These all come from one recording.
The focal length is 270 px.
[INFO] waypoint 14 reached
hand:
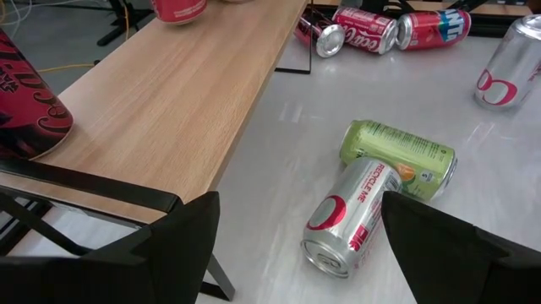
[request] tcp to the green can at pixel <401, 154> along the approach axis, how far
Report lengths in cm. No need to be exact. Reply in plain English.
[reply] Looks like 19 cm.
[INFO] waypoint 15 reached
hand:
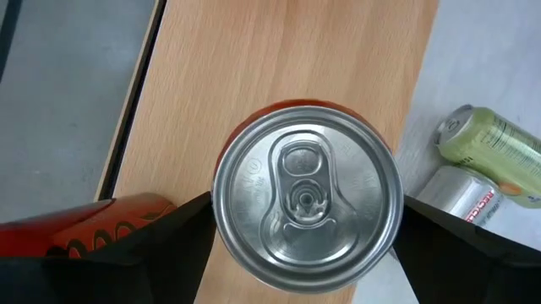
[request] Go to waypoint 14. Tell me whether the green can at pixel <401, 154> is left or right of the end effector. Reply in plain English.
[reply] Hmm, right.
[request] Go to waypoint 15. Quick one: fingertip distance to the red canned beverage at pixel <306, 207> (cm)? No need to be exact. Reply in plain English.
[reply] The gap is 3 cm.
